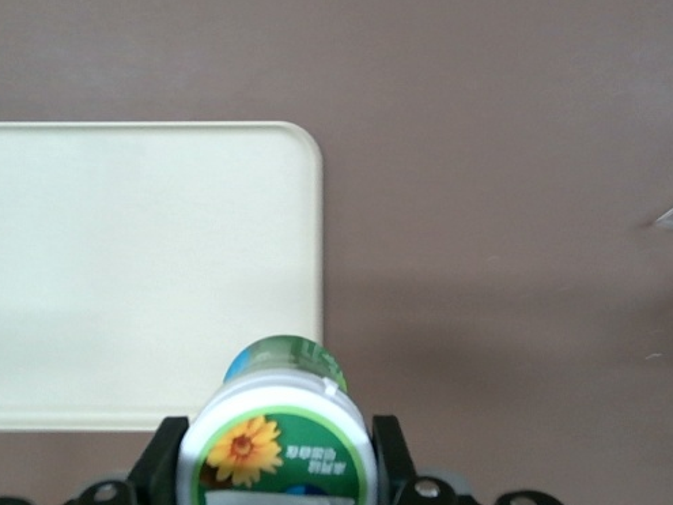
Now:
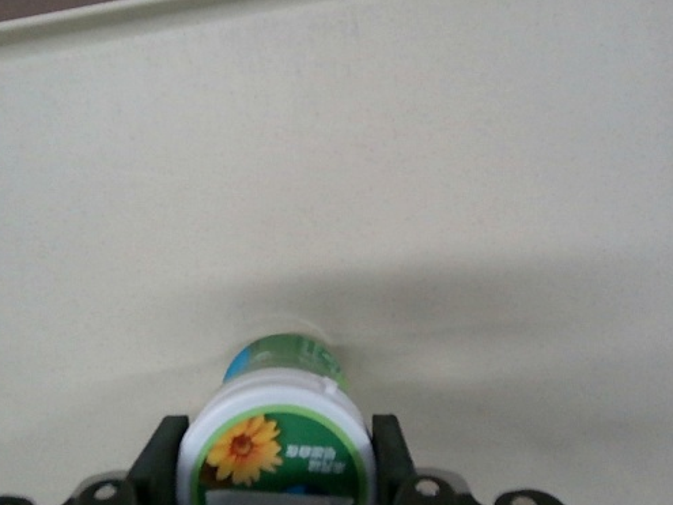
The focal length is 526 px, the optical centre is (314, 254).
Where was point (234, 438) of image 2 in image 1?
moved
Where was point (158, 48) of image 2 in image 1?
[43, 140]
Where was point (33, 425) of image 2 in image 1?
out of view
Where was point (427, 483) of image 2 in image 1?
on the gripper
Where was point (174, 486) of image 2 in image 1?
on the gripper
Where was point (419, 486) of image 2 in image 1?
on the gripper
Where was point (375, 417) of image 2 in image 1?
on the gripper
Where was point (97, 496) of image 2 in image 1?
on the gripper
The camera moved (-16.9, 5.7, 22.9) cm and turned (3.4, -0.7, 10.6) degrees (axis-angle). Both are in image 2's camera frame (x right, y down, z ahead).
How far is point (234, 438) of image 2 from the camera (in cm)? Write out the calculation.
Same point in image 1: it moved, so can't triangulate
Depth by eye ≈ 13.3 cm
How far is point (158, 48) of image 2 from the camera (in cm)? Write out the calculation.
Same point in image 1: (43, 140)
Lens distortion: small
With the camera's turn undone = (43, 140) rotated by (-3.4, 0.7, -10.6) degrees = (40, 223)
Parallax in y = 223 - 48 = 175 px
Pixels from centre = 223 - 254 = -31 px
Depth = (focal length × move down - pixels from centre × move ahead) / parallax = (526 × 5.7 - (-31) × 22.9) / 175 = (2998.2 - (-709.9)) / 175 = 3708.1 / 175 = 21.2 cm
